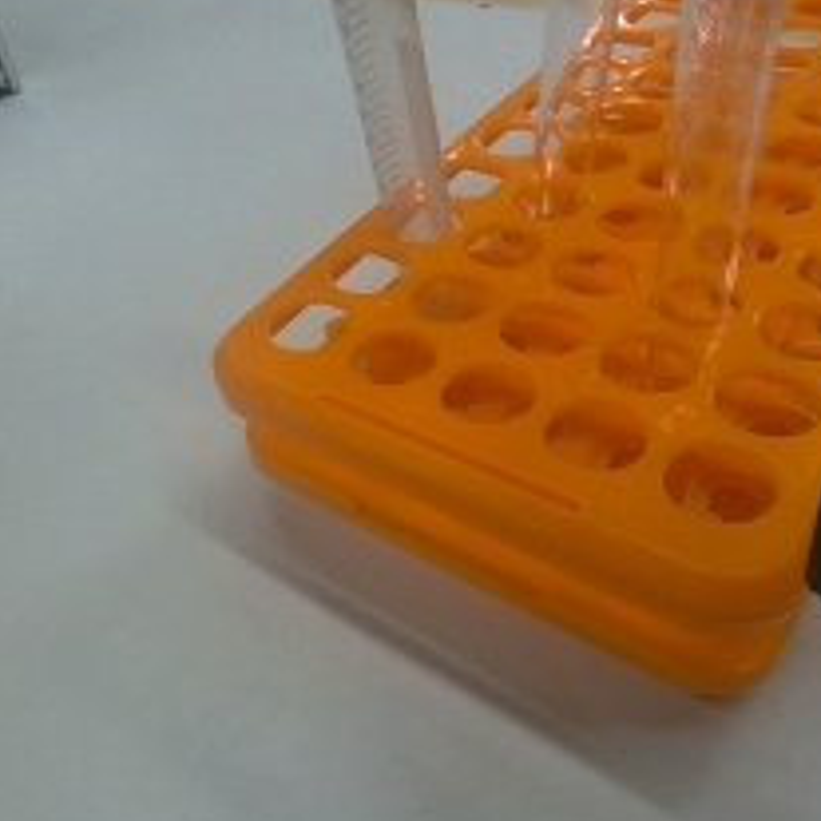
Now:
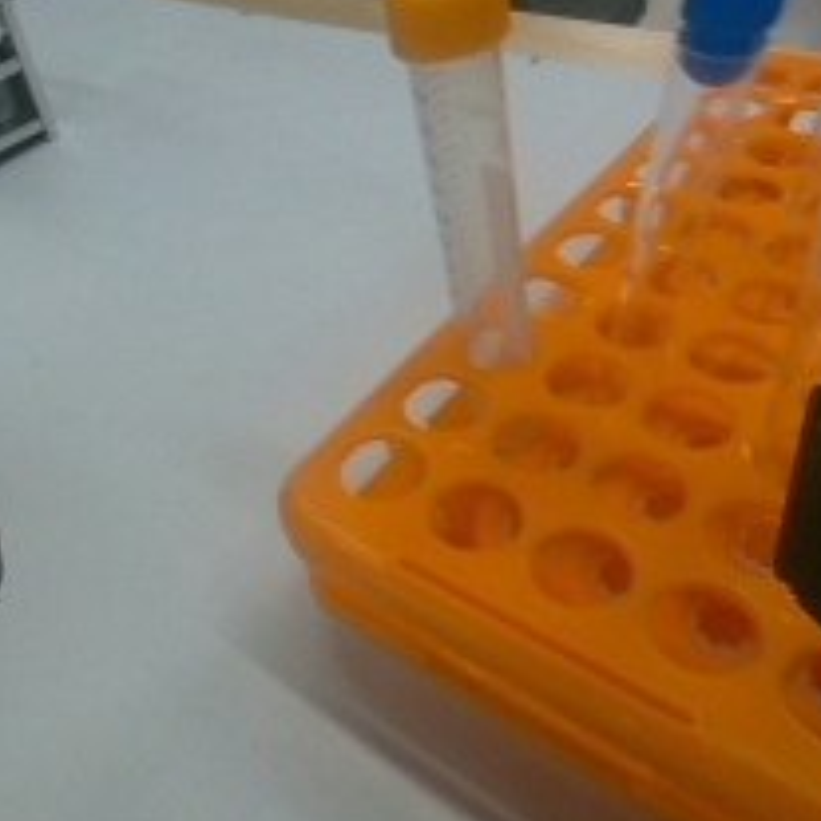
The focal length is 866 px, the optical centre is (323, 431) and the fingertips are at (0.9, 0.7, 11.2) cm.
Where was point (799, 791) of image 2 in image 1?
[671, 555]
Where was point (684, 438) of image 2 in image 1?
[588, 288]
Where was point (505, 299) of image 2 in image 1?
[426, 179]
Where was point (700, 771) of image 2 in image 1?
[583, 552]
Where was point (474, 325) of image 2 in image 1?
[399, 204]
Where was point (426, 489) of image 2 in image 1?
[348, 340]
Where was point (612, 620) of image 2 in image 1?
[513, 432]
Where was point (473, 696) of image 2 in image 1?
[394, 532]
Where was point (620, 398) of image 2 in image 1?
[533, 259]
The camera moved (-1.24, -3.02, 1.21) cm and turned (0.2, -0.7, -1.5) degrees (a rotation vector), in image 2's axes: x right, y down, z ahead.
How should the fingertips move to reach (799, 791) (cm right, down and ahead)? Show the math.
In image 1: (671, 555)
Lens distortion: small
With the camera's turn undone = (671, 555) rotated by (-0.2, 0.7, 1.5) degrees = (680, 568)
Parallax in y = 568 - 791 = -223 px
Pixels from centre = 568 - 431 = 137 px
Depth = (focal length · move down - pixels from centre · move ahead) / parallax = (866 · (-3.02) - 137 · 1.21) / (-223) = (-2615.32 - 165.77) / (-223) = -2781.09 / (-223) = 12.5 cm
Right of the camera = (x - centre x) · depth / focal length = (799 - 323) · 12.5 / 866 = 6.9 cm
Down from the camera = (y - centre y) · depth / focal length = (791 - 431) · 12.5 / 866 = 5.2 cm
Offset = (right, down, depth) - fingertips = (6.9, 5.2, 12.5) - (0.9, 0.7, 11.2) = (6.0, 4.5, 1.3) cm
Would closing now pinch that exact spot? no
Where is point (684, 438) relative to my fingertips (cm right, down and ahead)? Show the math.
In image 1: (588, 288)
Lens distortion: small
With the camera's turn undone = (588, 288) rotated by (-0.2, 0.7, 1.5) degrees = (603, 298)
Parallax in y = 298 - 438 = -140 px
Pixels from centre = 298 - 431 = -133 px
Depth = (focal length · move down - pixels from centre · move ahead) / parallax = (866 · (-3.02) - (-133) · 1.21) / (-140) = (-2615.32 - (-160.93)) / (-140) = -2454.39 / (-140) = 17.5 cm
Right of the camera = (x - centre x) · depth / focal length = (684 - 323) · 17.5 / 866 = 7.3 cm
Down from the camera = (y - centre y) · depth / focal length = (438 - 431) · 17.5 / 866 = 0.1 cm
Offset = (right, down, depth) - fingertips = (7.3, 0.1, 17.5) - (0.9, 0.7, 11.2) = (6.4, -0.6, 6.3) cm
Would closing now pinch that exact spot? no
